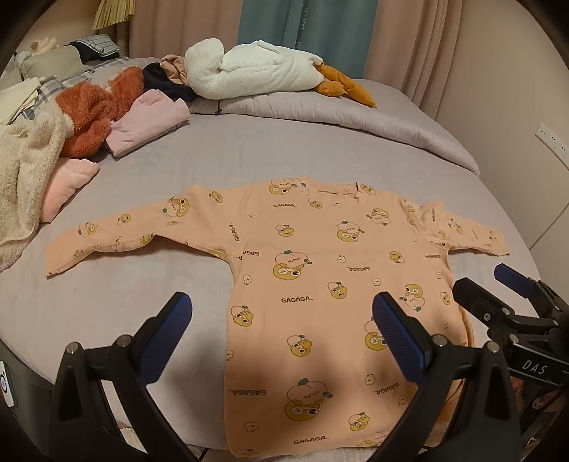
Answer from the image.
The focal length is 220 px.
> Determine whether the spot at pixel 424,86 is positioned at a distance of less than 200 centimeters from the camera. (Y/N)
Y
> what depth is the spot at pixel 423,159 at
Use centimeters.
I'd say 60.2 centimeters.
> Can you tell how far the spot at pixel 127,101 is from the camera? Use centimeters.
Close to 45.1 centimeters.
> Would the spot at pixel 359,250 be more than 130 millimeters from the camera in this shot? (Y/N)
Y
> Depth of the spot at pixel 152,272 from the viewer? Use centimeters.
It's 23.7 centimeters away.
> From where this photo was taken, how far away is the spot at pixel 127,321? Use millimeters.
The depth is 189 millimeters.
